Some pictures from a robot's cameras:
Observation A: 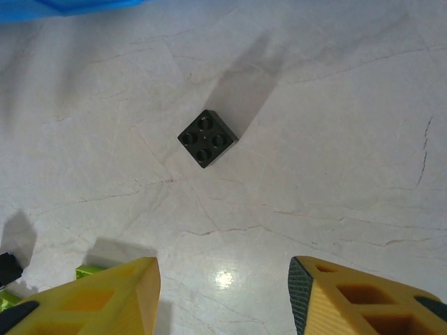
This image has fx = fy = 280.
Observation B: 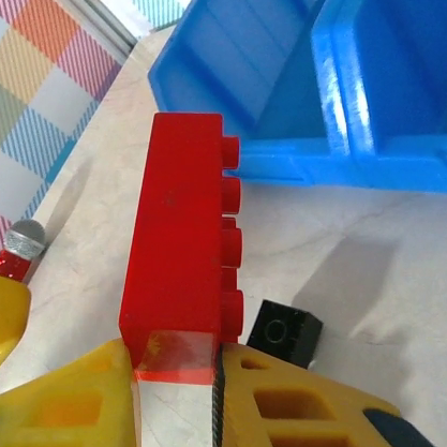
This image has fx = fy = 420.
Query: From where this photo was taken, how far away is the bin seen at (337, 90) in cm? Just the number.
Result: 20.8
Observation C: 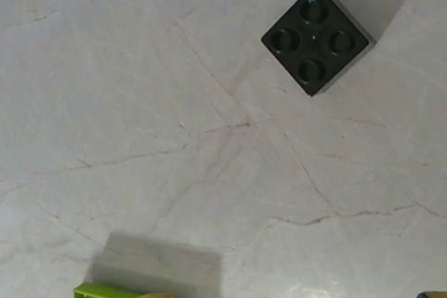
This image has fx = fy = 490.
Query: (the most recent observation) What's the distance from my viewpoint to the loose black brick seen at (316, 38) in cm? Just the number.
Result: 18.9
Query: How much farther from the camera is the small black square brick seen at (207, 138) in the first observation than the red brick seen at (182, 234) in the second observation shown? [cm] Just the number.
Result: 11.0
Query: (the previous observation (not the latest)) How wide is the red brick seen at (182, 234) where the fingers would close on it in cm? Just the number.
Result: 2.6
